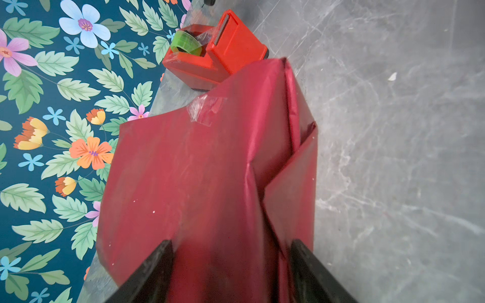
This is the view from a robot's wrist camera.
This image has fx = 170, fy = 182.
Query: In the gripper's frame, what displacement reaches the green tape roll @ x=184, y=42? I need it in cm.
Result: 6.0 centimetres left; 10.9 centimetres up; 19.5 centimetres forward.
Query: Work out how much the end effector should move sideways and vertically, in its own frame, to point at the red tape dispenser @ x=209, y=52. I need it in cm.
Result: 2.2 centimetres left; 9.6 centimetres up.
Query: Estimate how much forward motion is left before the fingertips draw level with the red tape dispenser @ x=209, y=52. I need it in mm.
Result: About 136 millimetres.
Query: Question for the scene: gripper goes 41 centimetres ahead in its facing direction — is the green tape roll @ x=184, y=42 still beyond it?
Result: No.
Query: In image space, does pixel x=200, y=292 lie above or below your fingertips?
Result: Below.
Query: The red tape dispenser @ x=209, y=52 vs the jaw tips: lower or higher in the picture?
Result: Higher.
